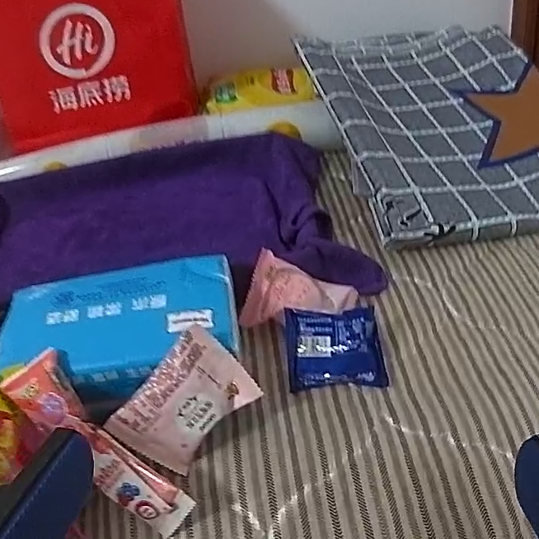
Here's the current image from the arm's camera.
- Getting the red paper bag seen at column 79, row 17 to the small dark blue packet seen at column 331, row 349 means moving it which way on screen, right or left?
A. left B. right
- B. right
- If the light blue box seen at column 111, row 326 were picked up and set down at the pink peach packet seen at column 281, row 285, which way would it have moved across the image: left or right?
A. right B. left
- A. right
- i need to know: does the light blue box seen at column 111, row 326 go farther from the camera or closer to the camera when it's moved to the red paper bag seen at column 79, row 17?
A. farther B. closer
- A. farther
